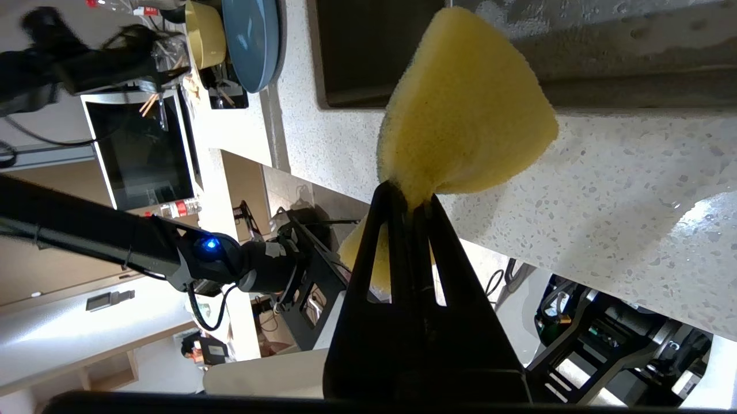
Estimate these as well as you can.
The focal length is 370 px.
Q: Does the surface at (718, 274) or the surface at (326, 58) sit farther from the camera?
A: surface at (326, 58)
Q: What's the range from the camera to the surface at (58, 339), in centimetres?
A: 313.8
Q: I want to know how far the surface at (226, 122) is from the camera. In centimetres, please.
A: 86.8
